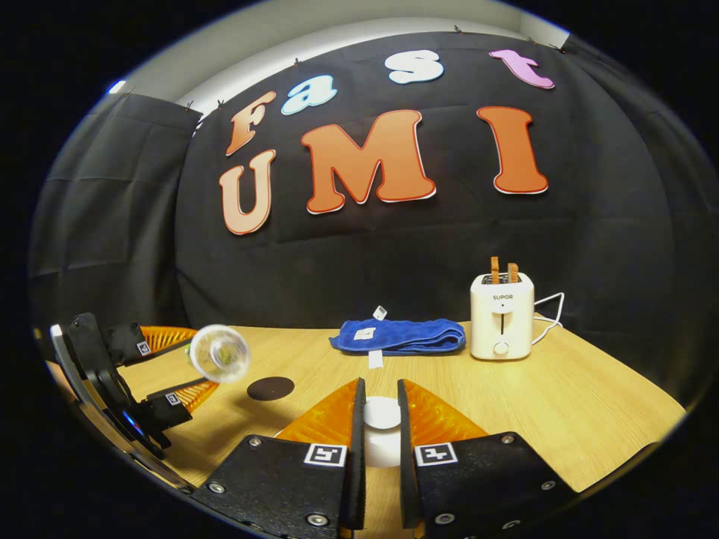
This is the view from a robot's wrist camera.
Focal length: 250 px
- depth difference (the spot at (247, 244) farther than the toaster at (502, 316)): 40.9 centimetres.
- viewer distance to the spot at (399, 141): 53.5 centimetres.
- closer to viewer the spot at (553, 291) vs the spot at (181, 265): The spot at (553, 291).
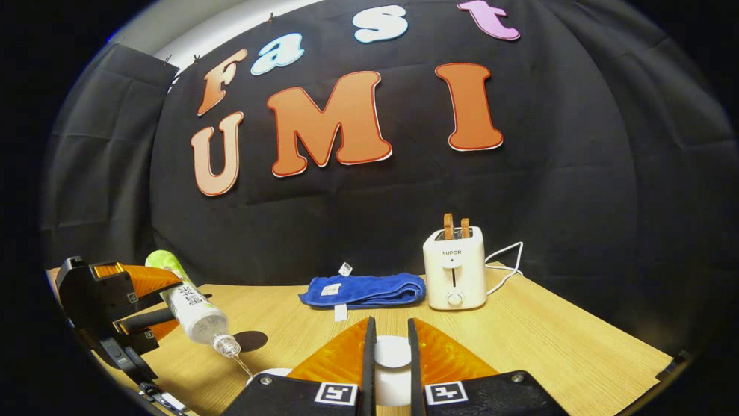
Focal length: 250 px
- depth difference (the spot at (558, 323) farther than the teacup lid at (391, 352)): 12.8 centimetres.
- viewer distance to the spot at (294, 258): 66.7 centimetres.
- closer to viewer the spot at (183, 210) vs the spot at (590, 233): The spot at (590, 233).
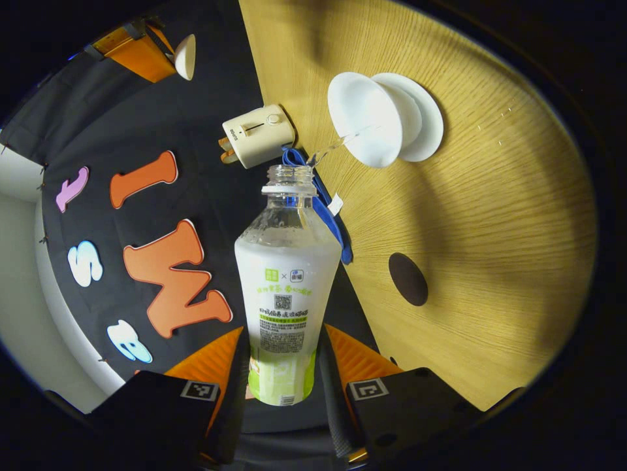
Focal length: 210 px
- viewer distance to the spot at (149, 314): 40.7 centimetres.
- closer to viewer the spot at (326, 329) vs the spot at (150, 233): The spot at (326, 329).
